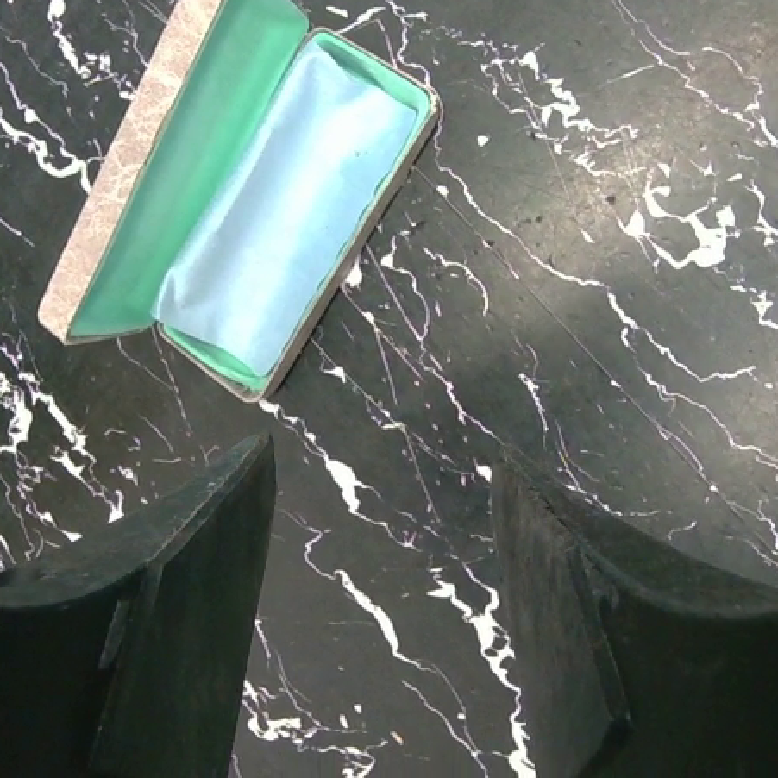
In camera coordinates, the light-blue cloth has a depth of 31.5 centimetres.
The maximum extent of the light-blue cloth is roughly 14.0 centimetres.
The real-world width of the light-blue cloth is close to 5.7 centimetres.
